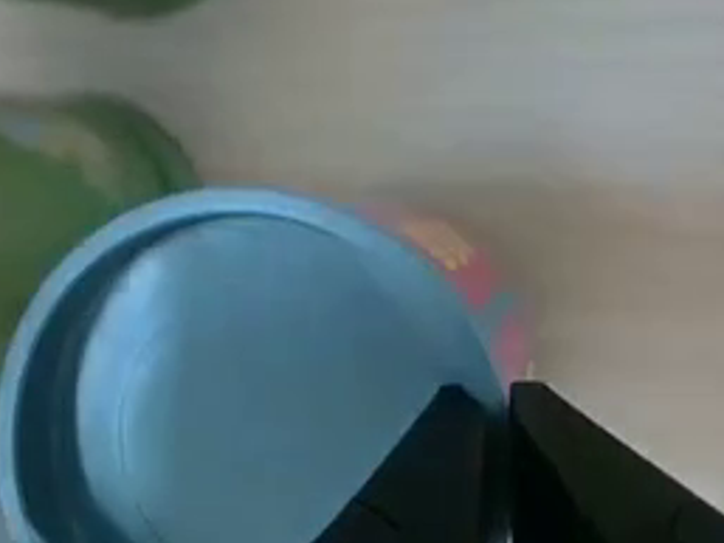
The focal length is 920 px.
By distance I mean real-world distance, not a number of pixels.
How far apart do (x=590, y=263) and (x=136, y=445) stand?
85 mm

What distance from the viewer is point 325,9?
0.577 ft

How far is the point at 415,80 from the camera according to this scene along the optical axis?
0.170 m

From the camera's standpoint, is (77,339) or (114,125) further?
(114,125)

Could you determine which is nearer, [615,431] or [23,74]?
[615,431]

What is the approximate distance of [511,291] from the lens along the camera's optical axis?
166 millimetres

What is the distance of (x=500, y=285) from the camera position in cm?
16.3

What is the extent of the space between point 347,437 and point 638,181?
0.247ft

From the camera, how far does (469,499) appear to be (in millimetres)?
74

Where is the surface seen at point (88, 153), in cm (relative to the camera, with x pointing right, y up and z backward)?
(-5.1, 2.2, -17.3)

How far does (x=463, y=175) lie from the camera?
0.556 feet

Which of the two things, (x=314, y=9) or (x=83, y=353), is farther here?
(x=314, y=9)

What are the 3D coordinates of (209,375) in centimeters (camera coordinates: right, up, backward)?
(-1.9, -1.3, -11.6)

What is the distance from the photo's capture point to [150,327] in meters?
0.117

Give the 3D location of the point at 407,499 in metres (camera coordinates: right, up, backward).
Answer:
(0.004, -0.019, -0.074)

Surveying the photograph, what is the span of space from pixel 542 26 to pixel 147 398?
0.306ft

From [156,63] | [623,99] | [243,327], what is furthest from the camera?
[156,63]

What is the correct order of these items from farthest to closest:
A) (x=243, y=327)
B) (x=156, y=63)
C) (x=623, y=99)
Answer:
(x=156, y=63) → (x=623, y=99) → (x=243, y=327)

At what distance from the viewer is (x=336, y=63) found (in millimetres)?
177

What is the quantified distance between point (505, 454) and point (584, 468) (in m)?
0.014

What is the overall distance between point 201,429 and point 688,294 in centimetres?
8.7

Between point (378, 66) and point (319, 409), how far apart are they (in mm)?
83

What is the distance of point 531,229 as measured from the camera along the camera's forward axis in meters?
0.165
